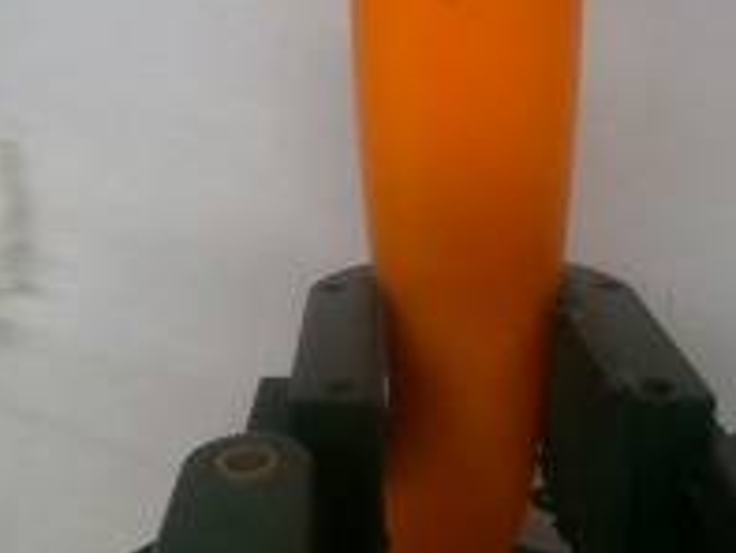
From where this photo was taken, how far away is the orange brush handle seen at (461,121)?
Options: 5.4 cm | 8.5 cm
8.5 cm
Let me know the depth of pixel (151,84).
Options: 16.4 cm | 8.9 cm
16.4 cm
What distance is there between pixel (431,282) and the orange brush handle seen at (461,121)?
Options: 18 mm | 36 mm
18 mm
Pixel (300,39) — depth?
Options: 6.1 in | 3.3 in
6.1 in
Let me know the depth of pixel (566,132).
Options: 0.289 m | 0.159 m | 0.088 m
0.088 m
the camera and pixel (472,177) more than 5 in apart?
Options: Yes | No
No
